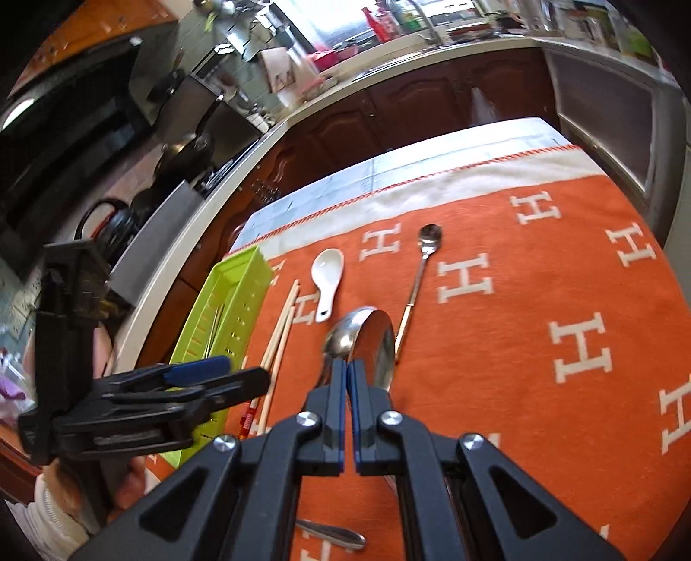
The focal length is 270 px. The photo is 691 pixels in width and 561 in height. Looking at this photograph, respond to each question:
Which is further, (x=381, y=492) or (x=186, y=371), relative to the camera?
(x=186, y=371)

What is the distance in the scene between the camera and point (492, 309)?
7.00 inches

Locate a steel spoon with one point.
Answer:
[374, 340]

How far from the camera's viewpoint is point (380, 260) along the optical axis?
0.27 metres

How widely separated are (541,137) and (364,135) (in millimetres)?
822

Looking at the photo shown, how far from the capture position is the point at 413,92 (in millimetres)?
738

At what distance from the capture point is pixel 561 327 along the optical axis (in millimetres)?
139

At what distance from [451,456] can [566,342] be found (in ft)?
0.45

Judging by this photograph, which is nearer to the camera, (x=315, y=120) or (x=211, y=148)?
(x=211, y=148)

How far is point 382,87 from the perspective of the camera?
74.2 cm

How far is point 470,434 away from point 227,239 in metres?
0.69

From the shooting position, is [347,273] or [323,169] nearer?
[347,273]

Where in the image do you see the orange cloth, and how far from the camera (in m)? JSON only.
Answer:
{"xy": [539, 281], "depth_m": 0.167}

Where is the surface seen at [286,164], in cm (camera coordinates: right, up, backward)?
(-22.6, 50.2, -89.0)

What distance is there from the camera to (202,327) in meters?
0.35

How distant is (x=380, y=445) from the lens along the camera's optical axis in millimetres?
71

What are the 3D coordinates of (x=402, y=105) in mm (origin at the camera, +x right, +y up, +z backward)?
(211, 729, -792)

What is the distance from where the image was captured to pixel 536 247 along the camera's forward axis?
18.2 cm

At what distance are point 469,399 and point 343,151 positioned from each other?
110.3 centimetres
